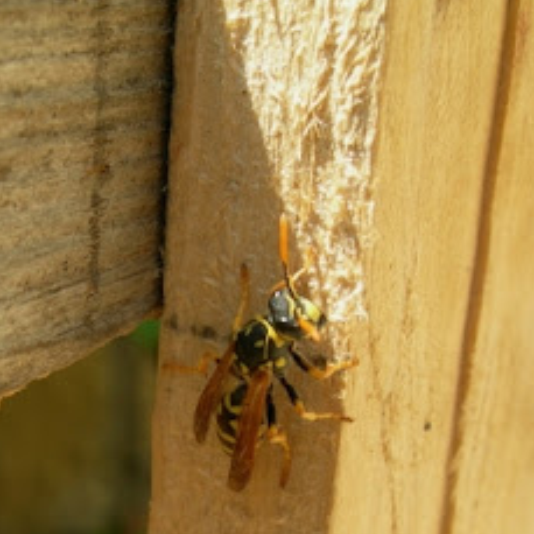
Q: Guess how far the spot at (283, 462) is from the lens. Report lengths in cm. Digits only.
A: 17.2
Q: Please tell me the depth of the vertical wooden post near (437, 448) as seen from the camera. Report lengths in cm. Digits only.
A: 18.3
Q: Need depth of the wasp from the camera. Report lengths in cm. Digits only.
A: 17.6
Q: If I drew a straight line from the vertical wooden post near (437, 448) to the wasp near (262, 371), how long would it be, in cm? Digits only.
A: 1.9
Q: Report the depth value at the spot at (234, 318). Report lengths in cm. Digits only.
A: 17.0
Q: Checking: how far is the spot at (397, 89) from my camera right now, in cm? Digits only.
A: 15.8
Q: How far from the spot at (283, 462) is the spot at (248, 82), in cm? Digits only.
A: 3.2
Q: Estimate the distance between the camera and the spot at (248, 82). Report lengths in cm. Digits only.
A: 16.2
